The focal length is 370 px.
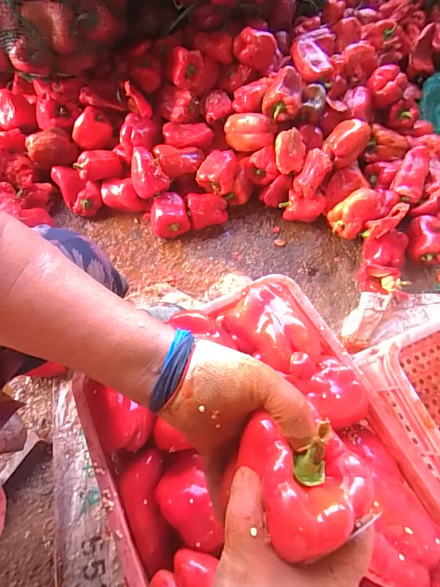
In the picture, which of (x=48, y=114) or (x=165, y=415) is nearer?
(x=165, y=415)

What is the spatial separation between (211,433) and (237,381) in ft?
0.17

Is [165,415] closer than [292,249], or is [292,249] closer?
[165,415]

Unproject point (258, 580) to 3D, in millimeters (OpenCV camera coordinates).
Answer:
(22, 175, 250)

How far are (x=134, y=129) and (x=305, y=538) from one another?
0.85 metres

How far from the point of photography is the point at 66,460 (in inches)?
27.63

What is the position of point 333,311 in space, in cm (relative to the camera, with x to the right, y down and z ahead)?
(25.2, 3.6, 86.5)

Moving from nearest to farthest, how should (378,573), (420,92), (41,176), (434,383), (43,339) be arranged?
(43,339) < (378,573) < (434,383) < (41,176) < (420,92)

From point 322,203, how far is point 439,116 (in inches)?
23.47

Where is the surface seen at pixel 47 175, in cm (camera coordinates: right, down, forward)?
(-44.1, -30.0, 87.2)

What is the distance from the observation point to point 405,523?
45.1 centimetres

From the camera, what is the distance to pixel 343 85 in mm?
963

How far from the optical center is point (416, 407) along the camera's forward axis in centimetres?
48.7

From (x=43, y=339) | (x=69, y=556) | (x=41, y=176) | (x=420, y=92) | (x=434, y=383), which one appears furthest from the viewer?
(x=420, y=92)

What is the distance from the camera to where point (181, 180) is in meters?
0.90

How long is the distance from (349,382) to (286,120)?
0.67 meters

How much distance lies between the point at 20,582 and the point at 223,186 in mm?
842

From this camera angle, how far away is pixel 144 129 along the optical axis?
0.86 meters

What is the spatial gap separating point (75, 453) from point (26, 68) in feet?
2.70

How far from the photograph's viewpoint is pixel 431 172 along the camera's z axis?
95.4 centimetres

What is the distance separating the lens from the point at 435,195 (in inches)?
36.98

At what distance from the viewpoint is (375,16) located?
1.13 meters

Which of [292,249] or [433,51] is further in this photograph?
[433,51]
